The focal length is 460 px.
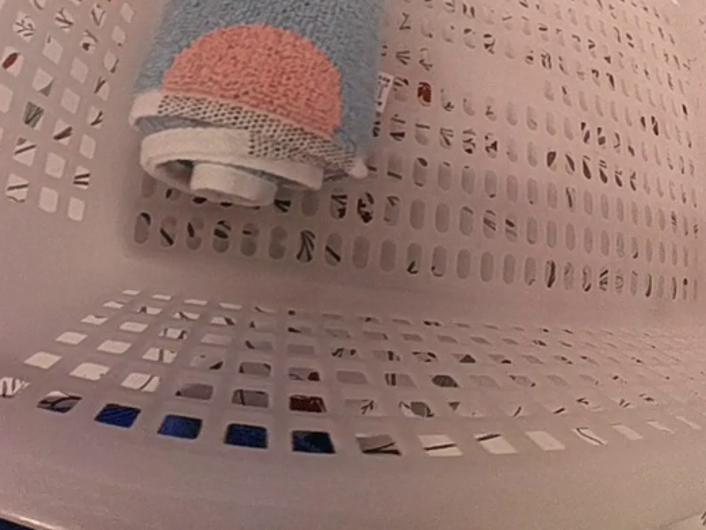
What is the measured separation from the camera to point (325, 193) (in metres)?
0.163

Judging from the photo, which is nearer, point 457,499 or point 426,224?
point 457,499

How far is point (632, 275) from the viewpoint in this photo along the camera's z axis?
185 millimetres

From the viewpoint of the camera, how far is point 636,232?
18.7cm

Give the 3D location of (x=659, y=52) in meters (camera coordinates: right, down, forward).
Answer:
(0.174, -0.118, 0.202)

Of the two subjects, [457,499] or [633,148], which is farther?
[633,148]

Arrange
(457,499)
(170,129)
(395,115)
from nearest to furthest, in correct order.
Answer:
(457,499)
(170,129)
(395,115)

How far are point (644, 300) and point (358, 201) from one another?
0.141 metres

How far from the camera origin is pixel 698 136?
0.202 m

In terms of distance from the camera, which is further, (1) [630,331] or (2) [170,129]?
(1) [630,331]

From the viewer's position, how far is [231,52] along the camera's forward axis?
99 mm

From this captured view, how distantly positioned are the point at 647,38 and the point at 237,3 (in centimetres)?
22.7

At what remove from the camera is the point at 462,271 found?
17.0 centimetres

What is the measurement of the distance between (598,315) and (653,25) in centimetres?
17.5

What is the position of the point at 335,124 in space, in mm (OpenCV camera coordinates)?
(-4, -35, 110)

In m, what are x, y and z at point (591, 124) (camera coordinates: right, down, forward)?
(0.110, -0.064, 0.187)

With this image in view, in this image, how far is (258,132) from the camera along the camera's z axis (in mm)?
104

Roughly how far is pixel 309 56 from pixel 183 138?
3.7cm

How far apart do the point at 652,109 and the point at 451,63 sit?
0.117 meters

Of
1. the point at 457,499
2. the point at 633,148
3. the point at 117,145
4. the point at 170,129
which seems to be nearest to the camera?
the point at 457,499

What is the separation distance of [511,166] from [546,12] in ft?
0.290

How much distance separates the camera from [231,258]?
0.155 meters

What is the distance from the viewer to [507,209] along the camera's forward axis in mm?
175
